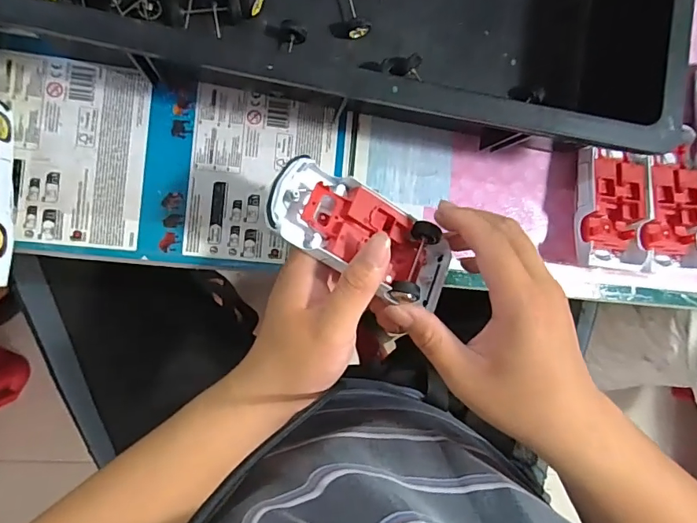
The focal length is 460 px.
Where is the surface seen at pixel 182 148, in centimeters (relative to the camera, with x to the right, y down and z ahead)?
(-12.6, -8.5, 34.6)

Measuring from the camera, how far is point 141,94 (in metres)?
0.341

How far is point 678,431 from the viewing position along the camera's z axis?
1.215 meters

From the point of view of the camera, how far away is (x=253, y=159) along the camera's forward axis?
13.92 inches

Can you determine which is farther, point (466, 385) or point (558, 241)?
point (558, 241)

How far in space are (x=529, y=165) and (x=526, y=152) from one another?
0.011 meters

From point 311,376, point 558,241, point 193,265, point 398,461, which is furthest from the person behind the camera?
point 558,241

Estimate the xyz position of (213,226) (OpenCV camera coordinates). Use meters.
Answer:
(-0.102, -0.027, 0.348)

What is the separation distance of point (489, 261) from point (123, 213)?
260 millimetres

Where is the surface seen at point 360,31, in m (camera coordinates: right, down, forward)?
(0.009, -0.177, 0.353)

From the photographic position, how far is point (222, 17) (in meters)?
0.335

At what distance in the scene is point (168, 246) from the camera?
13.50 inches

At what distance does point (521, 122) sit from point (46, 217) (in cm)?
33.4

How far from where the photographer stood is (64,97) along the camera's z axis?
0.332 metres

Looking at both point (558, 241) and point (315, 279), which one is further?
point (558, 241)

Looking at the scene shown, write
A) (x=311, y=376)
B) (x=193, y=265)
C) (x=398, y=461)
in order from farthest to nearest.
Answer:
(x=193, y=265) → (x=398, y=461) → (x=311, y=376)

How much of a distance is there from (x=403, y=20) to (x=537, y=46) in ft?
0.382

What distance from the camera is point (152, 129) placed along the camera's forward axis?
1.124 feet

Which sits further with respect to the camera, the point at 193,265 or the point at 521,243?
the point at 193,265

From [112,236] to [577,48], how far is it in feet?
1.329

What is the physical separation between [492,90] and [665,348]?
0.779 metres

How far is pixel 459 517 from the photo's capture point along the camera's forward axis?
266 millimetres

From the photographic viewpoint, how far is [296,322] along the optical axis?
0.265m
